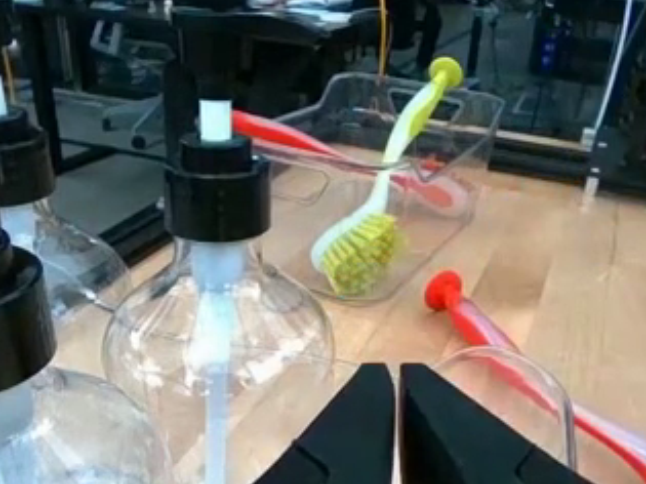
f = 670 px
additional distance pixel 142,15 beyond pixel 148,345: 198 centimeters
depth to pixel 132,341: 20 centimeters
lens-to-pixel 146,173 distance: 330 centimeters
